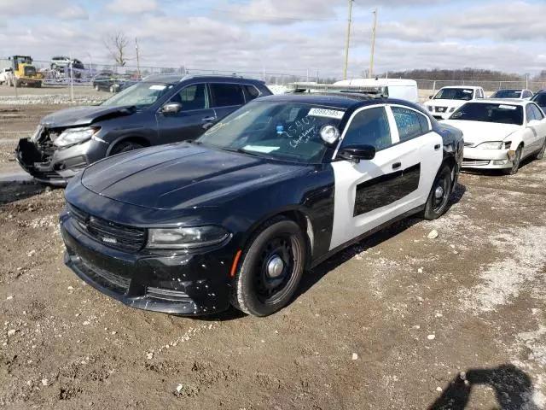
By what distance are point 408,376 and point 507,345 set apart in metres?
0.91

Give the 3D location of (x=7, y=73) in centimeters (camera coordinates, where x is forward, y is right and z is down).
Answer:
(4044, -2368, -1174)

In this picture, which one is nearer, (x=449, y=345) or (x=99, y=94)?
(x=449, y=345)

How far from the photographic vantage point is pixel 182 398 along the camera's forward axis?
8.71 feet

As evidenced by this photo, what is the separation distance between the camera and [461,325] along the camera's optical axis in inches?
139

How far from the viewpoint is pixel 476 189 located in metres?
8.13

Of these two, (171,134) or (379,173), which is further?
(171,134)

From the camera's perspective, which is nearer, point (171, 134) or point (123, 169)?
point (123, 169)

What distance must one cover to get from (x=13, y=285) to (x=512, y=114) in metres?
10.1

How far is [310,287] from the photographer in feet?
13.3

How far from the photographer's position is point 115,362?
9.63ft

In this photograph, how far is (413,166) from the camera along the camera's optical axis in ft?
16.3

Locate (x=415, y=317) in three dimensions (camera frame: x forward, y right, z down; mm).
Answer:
(3641, 1146, 900)

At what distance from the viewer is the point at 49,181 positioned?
6.36m

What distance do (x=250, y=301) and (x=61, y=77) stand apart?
3901cm

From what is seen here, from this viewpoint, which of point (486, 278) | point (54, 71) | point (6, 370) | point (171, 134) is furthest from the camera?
point (54, 71)

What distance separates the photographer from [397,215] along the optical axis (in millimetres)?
4984

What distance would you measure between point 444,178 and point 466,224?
27.4 inches

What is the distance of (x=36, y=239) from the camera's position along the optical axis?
4848 mm

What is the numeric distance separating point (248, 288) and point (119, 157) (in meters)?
1.87

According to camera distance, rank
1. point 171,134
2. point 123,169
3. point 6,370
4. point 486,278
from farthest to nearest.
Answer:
1. point 171,134
2. point 486,278
3. point 123,169
4. point 6,370

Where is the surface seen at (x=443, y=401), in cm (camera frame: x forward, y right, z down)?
(271, 102, 117)

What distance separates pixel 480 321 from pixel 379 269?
1103mm
